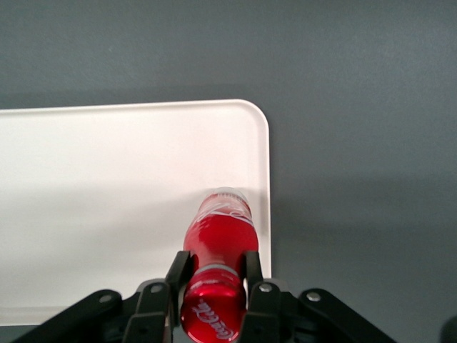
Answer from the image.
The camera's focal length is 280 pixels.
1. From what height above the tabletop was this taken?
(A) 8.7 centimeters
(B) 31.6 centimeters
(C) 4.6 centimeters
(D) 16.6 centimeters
B
